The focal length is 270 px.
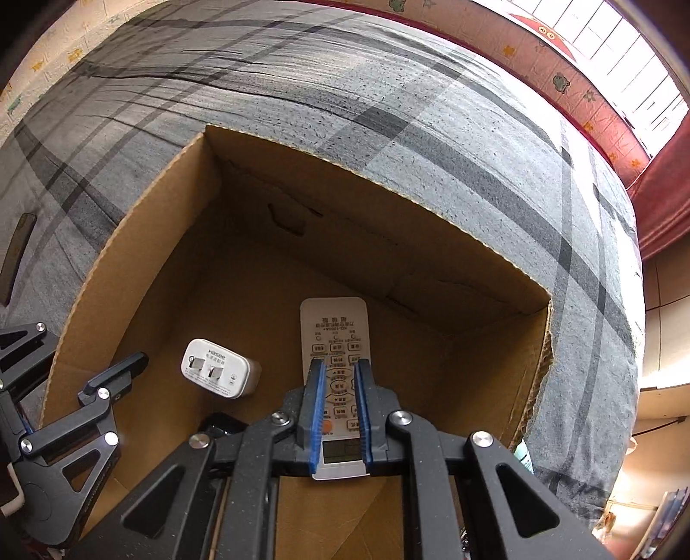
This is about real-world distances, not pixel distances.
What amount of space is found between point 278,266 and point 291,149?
11.1 cm

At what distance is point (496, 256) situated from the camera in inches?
4.27

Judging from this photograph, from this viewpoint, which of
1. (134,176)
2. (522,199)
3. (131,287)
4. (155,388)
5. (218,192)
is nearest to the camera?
(131,287)

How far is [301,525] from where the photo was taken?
156 mm

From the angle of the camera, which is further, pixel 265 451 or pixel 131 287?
pixel 131 287

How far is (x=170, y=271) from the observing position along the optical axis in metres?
0.15

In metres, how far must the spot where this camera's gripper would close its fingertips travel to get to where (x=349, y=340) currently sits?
0.05

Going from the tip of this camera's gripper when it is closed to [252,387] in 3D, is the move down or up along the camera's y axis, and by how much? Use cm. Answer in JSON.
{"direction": "down", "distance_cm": 2.4}

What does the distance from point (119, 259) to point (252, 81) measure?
0.37 m

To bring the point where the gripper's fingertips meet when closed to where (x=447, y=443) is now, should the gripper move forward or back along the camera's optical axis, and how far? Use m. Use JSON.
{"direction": "back", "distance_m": 0.064}

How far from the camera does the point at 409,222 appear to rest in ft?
0.39

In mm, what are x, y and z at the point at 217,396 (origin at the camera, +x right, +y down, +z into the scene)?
(-94, 75, 179)

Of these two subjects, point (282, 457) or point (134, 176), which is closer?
point (282, 457)

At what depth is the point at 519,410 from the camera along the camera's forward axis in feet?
0.31

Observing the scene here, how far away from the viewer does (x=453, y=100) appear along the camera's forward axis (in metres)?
0.32

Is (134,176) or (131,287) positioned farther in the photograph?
(134,176)

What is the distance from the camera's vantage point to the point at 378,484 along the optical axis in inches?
6.80

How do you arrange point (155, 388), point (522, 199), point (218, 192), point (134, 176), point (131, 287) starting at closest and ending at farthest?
1. point (131, 287)
2. point (218, 192)
3. point (155, 388)
4. point (134, 176)
5. point (522, 199)

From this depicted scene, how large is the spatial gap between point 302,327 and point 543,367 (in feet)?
0.48

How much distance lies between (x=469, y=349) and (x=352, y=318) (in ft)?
0.29

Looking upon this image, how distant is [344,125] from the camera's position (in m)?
0.27

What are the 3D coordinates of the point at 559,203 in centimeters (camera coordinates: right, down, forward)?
(35.1, -15.2, 29.6)

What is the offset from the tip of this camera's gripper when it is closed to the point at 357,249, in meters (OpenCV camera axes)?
(0.010, -0.067, 0.033)

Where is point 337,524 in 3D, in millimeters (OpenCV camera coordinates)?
(-2, 185, 159)

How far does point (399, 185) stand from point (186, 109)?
1.058 ft

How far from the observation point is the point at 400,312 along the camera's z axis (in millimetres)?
210

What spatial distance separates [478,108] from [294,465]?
529mm
